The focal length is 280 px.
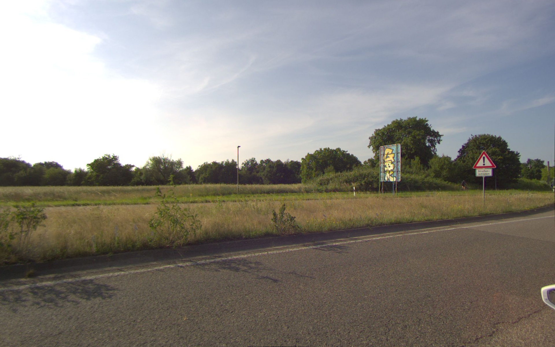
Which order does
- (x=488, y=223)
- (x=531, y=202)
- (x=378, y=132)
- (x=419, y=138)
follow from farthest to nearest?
1. (x=378, y=132)
2. (x=419, y=138)
3. (x=531, y=202)
4. (x=488, y=223)

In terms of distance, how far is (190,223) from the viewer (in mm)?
6003

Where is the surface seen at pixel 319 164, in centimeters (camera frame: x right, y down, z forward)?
(1072, -299, 7614)

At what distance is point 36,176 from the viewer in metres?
74.9

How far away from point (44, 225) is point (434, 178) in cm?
5058

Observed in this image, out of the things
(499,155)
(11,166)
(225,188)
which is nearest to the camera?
(225,188)

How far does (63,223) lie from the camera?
551cm

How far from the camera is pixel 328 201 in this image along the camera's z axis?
9531 mm

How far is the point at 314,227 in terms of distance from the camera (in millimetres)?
6964

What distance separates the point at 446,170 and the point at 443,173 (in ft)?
4.32

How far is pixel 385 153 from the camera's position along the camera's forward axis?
31460mm

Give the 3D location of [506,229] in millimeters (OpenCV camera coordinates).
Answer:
(6340, 1437, 7953)

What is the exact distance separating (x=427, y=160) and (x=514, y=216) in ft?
165

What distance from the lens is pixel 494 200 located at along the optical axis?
42.3ft

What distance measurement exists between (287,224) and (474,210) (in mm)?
8245

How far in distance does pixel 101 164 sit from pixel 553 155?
392ft

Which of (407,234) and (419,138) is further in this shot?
(419,138)

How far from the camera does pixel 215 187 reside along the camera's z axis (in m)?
29.6

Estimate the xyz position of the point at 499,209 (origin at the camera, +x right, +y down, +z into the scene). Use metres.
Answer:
(8.89, 1.32, 11.48)

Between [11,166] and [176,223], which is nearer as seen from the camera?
[176,223]

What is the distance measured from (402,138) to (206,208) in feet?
205

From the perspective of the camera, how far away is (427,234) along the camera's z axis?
7224 millimetres
